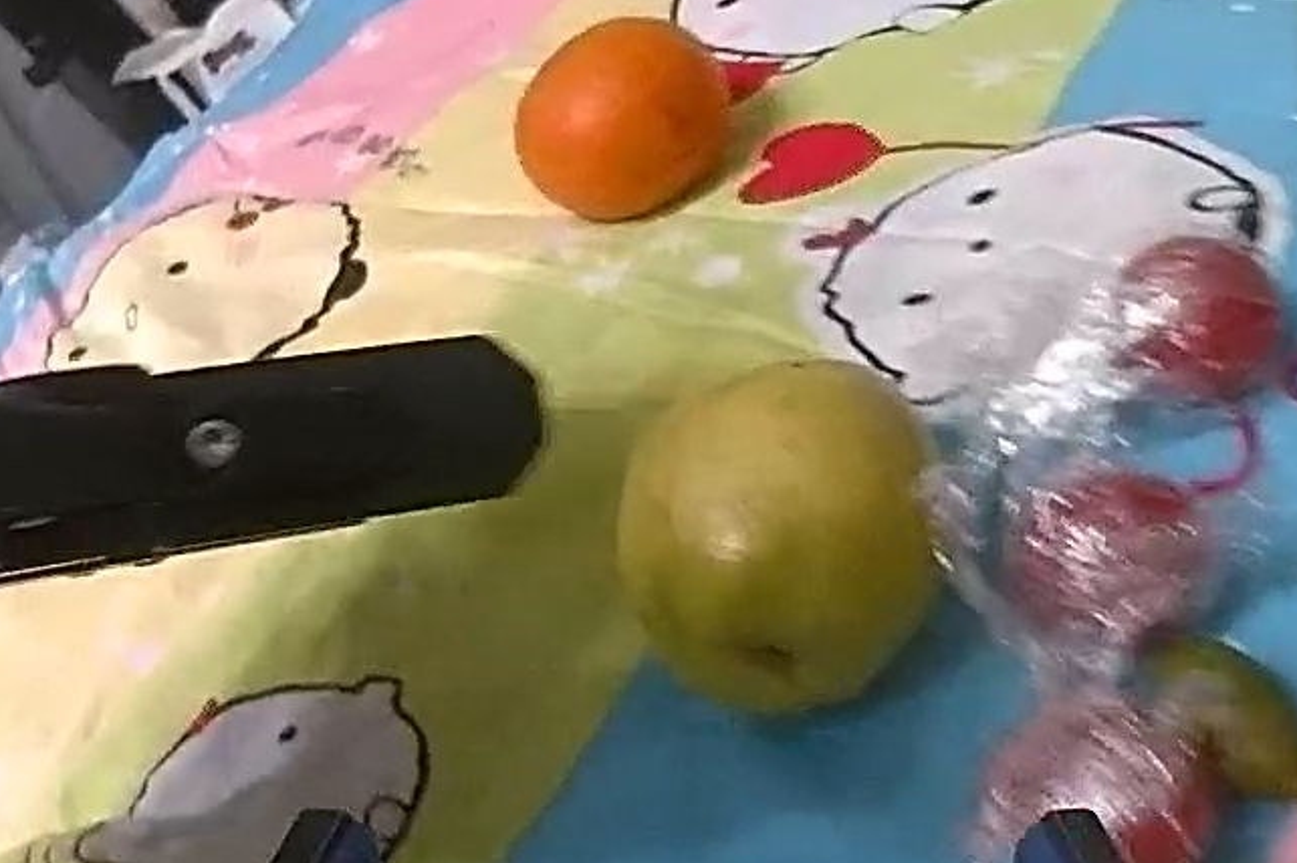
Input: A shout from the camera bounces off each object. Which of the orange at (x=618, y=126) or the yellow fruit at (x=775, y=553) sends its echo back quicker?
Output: the yellow fruit
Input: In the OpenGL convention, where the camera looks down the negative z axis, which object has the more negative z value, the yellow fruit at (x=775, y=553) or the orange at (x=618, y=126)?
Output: the orange
